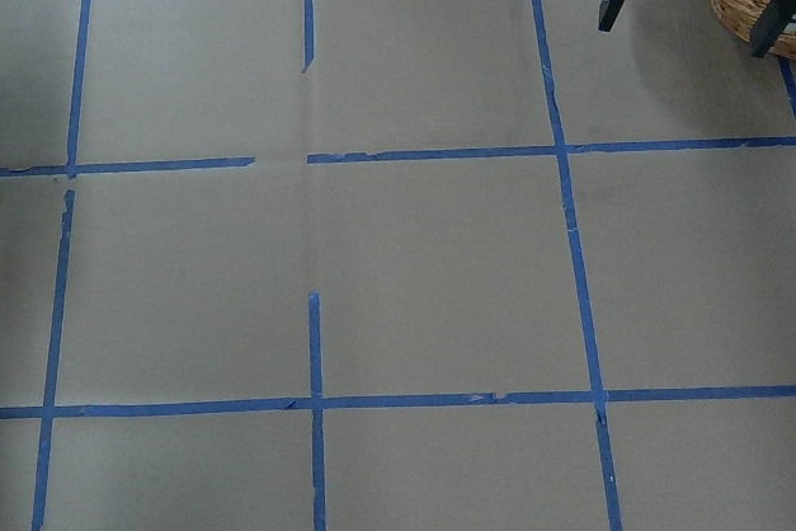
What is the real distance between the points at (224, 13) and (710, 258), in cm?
54.4
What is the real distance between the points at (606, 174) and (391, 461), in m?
0.344
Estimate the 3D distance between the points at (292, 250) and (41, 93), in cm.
32.3
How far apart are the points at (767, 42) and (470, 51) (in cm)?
41.1
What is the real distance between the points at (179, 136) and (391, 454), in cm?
37.0
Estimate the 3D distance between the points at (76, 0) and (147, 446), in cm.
49.0
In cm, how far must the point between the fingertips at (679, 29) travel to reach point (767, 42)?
5.0
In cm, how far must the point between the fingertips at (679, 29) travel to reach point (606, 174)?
32.7
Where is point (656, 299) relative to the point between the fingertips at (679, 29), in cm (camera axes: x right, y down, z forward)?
9.0, 20.4, 25.2
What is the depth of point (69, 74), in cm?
94.0
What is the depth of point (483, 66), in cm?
91.7
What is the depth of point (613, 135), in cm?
87.5
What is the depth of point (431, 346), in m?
0.803
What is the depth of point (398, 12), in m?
0.949
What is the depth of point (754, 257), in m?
0.825
